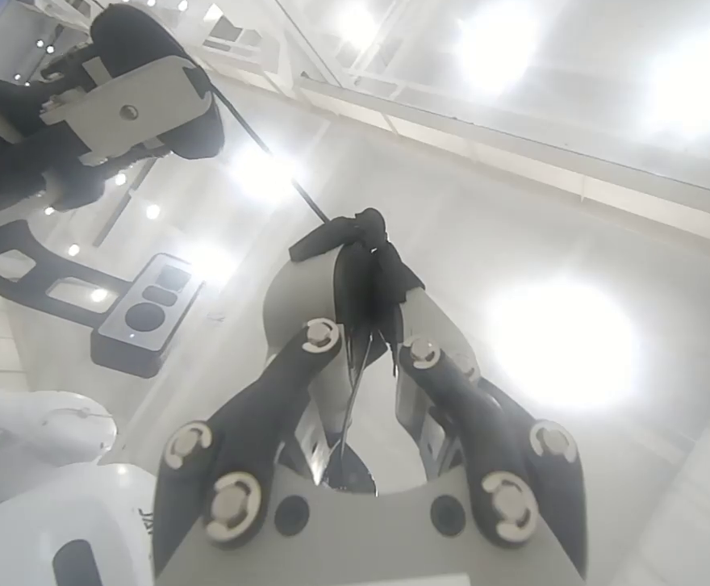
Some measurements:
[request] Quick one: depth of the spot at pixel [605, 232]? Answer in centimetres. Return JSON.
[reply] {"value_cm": 240.9}
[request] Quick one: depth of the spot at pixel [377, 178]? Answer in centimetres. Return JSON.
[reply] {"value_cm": 370.2}
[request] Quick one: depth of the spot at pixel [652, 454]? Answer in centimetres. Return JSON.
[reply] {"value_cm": 197.2}
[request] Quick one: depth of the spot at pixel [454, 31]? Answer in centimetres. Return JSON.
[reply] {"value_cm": 316.3}
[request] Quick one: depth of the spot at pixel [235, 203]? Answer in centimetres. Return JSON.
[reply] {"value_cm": 489.4}
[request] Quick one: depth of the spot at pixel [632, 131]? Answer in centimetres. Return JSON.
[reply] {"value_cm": 223.4}
